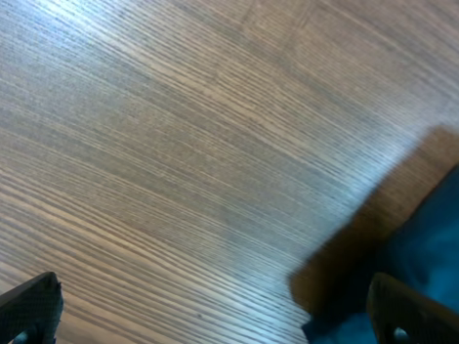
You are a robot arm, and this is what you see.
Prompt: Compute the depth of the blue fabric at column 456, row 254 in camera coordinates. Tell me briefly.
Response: Around 24.5 cm.

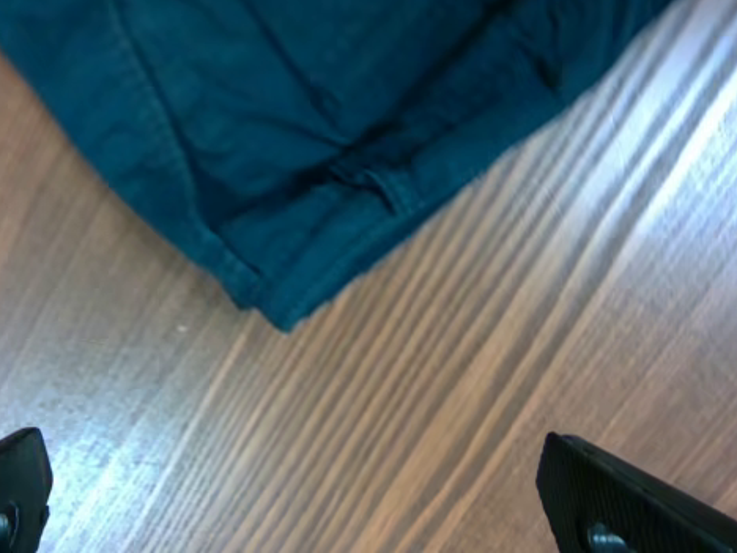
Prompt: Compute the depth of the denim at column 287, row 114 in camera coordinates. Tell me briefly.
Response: Around 22.6 cm.

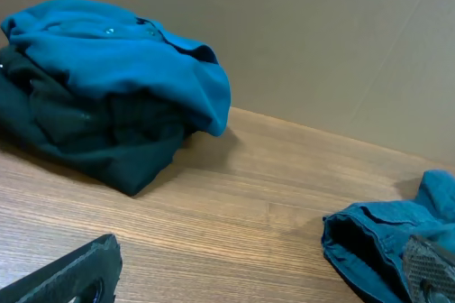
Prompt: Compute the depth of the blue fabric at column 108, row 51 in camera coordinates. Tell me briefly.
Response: Around 31.9 cm.

